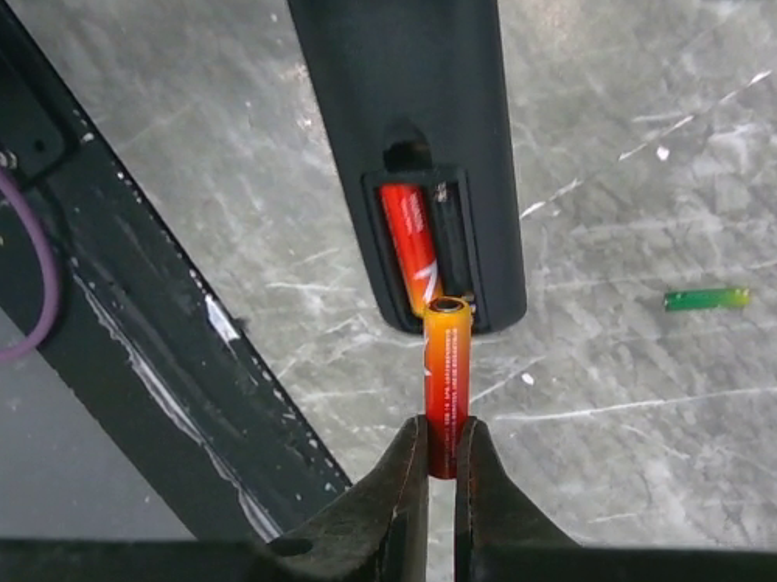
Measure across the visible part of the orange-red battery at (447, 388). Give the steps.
True span ≈ 1.0 cm
Edges: (425, 388), (468, 388)
Span in the image = 468 - 425 = 43 px
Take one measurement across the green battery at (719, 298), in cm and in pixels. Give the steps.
True span ≈ 4.5 cm
Edges: (664, 301), (749, 297)
Span in the image = √((749 - 664)² + (301 - 297)²) = 85 px
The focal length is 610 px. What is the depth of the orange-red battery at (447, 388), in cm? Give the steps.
Distance from the camera = focal length · true span / span in the image = 610 · 1.0 / 43 = 14.2 cm
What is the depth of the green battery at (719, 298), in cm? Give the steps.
Distance from the camera = focal length · true span / span in the image = 610 · 4.5 / 85 = 32.3 cm
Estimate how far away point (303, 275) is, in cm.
35.1
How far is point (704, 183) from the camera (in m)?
0.317
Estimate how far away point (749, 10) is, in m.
0.289
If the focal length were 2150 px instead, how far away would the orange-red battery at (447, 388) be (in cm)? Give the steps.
Distance from the camera = focal length · true span / span in the image = 2150 · 1.0 / 43 = 50.0 cm
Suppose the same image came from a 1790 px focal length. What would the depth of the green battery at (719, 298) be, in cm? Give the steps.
Distance from the camera = focal length · true span / span in the image = 1790 · 4.5 / 85 = 94.8 cm
